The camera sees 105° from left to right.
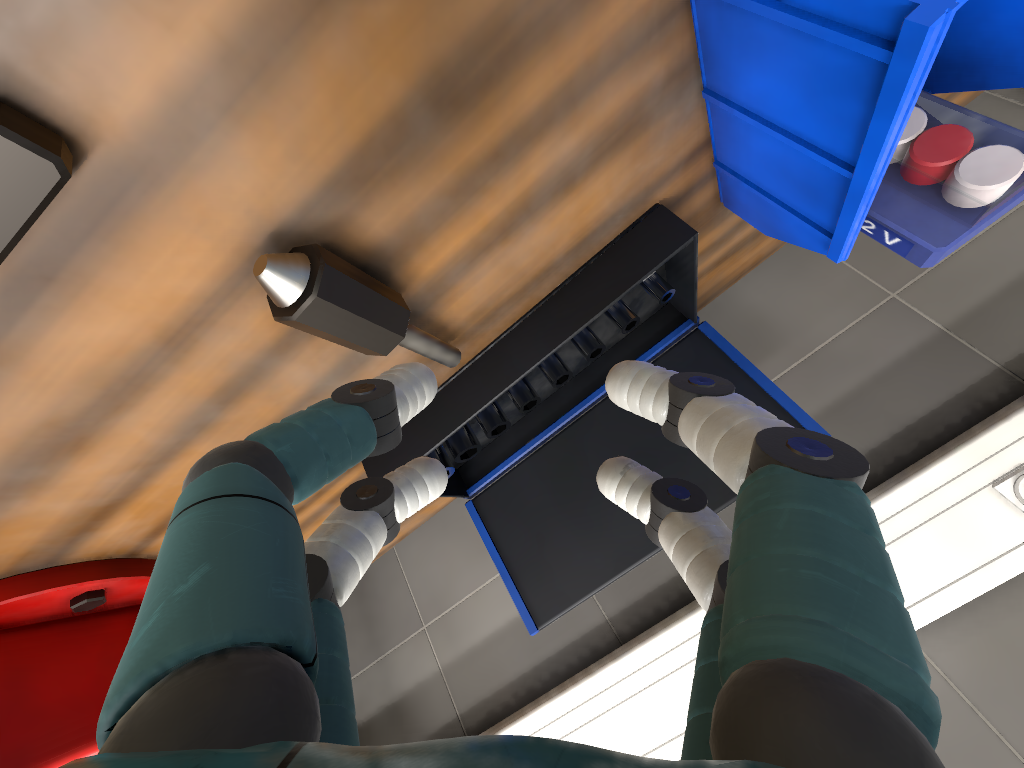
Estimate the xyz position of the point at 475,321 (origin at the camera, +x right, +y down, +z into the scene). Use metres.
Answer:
(-0.029, -0.049, 0.308)

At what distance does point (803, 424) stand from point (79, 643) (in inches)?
24.19

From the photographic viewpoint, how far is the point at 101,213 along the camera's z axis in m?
0.147

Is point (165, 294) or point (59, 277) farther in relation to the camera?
point (165, 294)

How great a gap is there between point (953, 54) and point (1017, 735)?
59.4 centimetres

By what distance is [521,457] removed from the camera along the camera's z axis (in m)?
0.473

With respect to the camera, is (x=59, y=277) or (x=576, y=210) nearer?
(x=59, y=277)

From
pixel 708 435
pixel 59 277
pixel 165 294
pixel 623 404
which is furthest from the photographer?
pixel 165 294

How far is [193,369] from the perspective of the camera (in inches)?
8.46

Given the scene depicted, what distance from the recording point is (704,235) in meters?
0.388

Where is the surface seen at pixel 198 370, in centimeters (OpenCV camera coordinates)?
(-17.5, -0.8, 21.7)

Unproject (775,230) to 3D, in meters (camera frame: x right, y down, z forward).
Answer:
(0.211, -0.123, 0.312)

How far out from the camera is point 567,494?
0.435 m

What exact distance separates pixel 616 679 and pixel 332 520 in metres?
0.507

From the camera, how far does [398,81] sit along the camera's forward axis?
0.535 feet

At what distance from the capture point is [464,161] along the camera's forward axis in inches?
8.03

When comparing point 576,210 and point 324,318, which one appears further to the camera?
point 576,210

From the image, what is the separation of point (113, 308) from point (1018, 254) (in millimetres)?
839

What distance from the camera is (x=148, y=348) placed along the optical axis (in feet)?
0.636

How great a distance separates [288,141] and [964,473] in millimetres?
624

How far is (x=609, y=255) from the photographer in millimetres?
314

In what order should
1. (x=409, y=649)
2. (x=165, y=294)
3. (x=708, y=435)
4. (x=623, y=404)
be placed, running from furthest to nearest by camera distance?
1. (x=409, y=649)
2. (x=165, y=294)
3. (x=623, y=404)
4. (x=708, y=435)

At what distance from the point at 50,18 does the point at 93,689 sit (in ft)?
1.319
